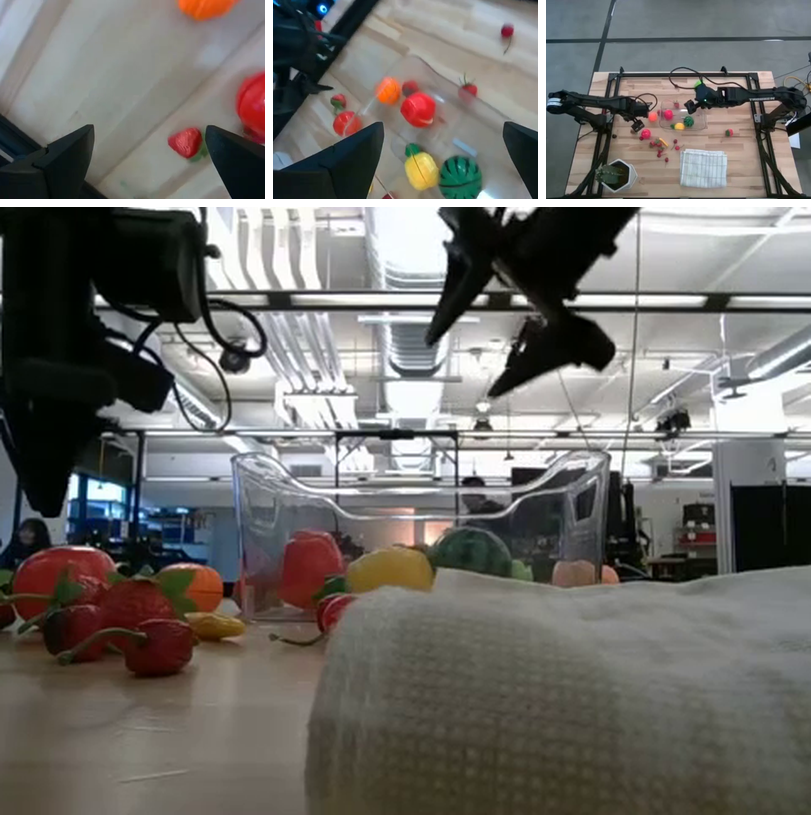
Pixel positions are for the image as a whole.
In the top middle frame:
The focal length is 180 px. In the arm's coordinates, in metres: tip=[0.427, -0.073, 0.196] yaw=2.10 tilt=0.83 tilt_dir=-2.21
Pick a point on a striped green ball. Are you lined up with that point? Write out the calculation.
Striped green ball: pixel (460, 174)
Going straight down, the gripper lands at: (490, 155)
Gap right in the picture ≈ -0.036 m
Gap up in the picture ≈ -0.026 m
Picture right, in the arm's axes = (cos(yaw), sin(yaw)) = (cos(2.10), sin(2.10)) = (-0.505, 0.863)
Picture up, in the arm's axes = (-sin(yaw), cos(yaw)) = (-0.863, -0.505)
Move = gap right × picture right + gap up × picture up = -0.036 × (-0.505, 0.863) + (-0.026) × (-0.863, -0.505) = (0.041, -0.018) m
Goal = tip + move = (0.427, -0.073) + (0.041, -0.018) = (0.468, -0.091) m
Distance to move = √(0.041² + (-0.018)²) = 0.045 m
Lined up (within 0.02 m)? 0.045 ≥ 0.02, so no
